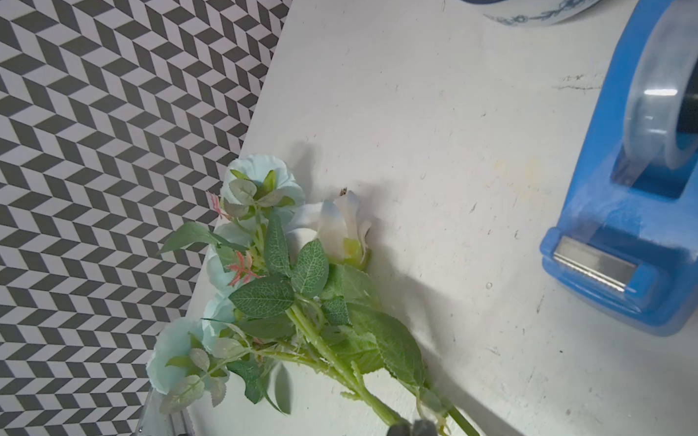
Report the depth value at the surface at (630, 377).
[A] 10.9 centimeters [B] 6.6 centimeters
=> [A] 10.9 centimeters
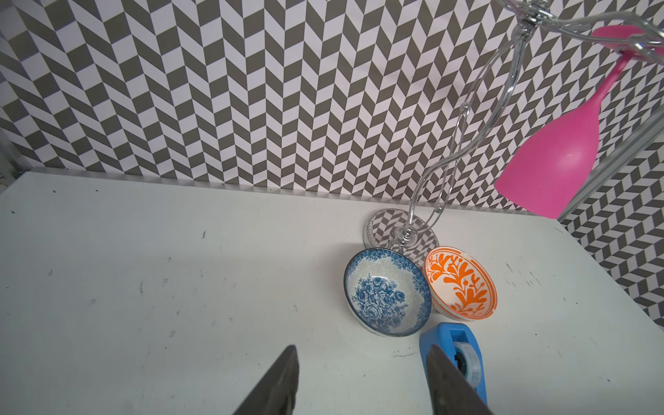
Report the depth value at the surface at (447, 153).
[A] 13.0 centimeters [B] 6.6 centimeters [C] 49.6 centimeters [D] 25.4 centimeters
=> [C] 49.6 centimeters
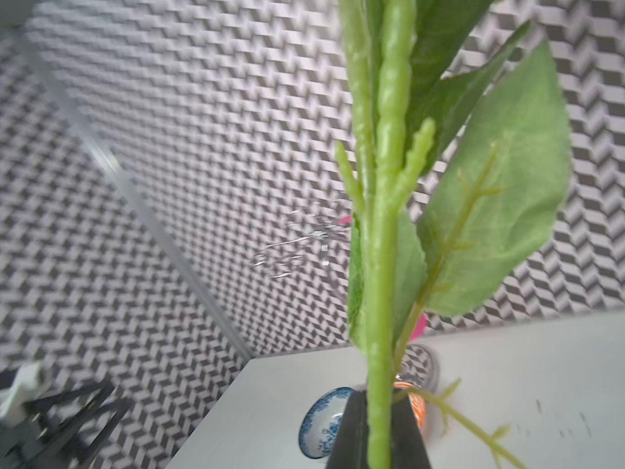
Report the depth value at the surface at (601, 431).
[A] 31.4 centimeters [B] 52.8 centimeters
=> [A] 31.4 centimeters
